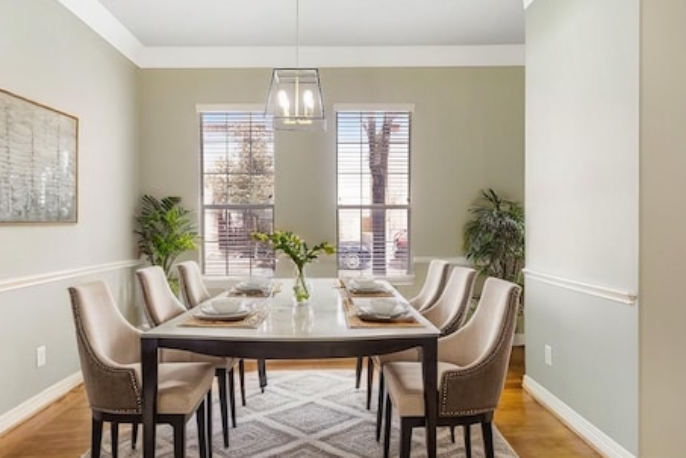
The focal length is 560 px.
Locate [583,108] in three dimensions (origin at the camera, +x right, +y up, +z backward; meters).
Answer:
(1.36, 0.68, -3.20)

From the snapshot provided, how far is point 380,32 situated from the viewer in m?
5.05

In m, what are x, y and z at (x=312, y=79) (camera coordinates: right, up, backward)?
(-0.19, 0.91, -3.38)

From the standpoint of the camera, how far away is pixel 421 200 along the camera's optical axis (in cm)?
560

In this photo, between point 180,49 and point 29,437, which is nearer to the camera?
point 29,437

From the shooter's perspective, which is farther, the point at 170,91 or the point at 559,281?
the point at 170,91

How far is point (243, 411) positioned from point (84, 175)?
2189 millimetres

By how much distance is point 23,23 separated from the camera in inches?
131

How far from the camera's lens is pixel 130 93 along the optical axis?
5216mm

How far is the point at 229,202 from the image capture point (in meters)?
5.61

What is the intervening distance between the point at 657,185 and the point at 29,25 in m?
3.69

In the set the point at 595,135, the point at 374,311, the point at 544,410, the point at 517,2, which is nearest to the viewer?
the point at 374,311

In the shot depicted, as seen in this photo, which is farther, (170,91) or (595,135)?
(170,91)

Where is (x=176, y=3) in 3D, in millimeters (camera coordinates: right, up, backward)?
(-1309, 1765, -4275)

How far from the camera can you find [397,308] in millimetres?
2586

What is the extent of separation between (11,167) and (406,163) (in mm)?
3587

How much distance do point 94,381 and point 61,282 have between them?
6.25 ft

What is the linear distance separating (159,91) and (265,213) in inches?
63.7

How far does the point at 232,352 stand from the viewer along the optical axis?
2.19 meters

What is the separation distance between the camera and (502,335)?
2317 millimetres

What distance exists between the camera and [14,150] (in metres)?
3.21

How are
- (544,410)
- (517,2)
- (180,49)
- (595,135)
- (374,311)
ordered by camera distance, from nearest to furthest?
(374,311), (595,135), (544,410), (517,2), (180,49)

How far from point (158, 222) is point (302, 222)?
140 cm
